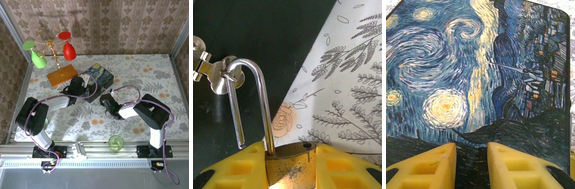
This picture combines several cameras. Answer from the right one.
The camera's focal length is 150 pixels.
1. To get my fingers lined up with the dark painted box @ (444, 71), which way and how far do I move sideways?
It's 0.9 inches left.
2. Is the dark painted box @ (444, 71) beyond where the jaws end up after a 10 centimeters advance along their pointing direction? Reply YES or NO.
NO
